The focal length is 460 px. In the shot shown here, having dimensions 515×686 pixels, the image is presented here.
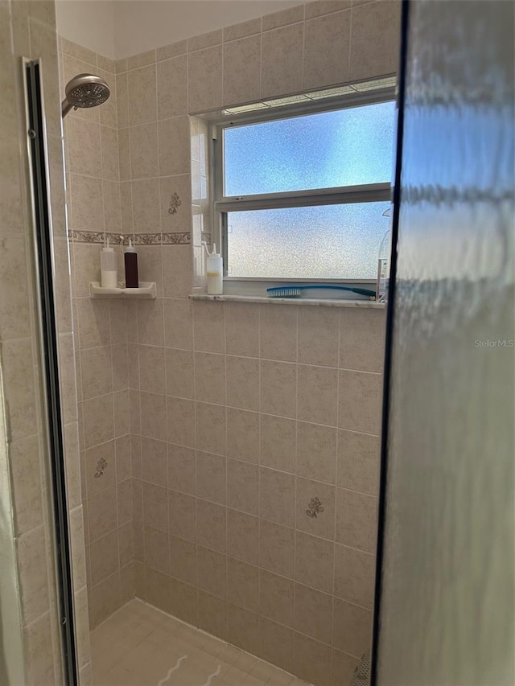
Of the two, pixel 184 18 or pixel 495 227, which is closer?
pixel 495 227

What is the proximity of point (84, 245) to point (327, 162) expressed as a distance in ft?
3.08

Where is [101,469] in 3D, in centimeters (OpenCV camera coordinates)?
(-64, 52, 191)

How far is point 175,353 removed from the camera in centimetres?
184

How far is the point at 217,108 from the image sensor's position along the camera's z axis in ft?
5.25

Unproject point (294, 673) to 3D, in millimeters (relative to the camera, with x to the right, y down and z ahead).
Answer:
(135, 1223, 1716)

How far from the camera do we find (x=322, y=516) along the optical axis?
1.59 meters

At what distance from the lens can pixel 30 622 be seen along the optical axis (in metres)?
0.88

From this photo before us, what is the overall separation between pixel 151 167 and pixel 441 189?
5.50 feet

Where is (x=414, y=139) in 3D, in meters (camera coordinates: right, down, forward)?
(0.10, -0.13, 0.30)

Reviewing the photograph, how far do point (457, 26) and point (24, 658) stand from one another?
114cm

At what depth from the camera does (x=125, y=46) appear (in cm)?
176

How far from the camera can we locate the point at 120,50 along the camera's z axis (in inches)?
69.7

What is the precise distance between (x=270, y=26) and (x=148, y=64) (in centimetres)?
52

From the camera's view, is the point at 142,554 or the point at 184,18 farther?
the point at 142,554

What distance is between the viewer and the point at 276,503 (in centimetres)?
168

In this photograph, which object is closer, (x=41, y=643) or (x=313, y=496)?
(x=41, y=643)

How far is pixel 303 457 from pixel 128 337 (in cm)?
90

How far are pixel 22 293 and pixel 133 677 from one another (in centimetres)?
159

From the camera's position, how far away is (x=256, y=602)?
5.82 feet

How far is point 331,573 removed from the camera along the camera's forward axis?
159 cm

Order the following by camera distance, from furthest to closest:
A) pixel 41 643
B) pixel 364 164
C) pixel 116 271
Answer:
pixel 116 271
pixel 364 164
pixel 41 643

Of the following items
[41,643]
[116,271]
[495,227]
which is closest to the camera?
[495,227]
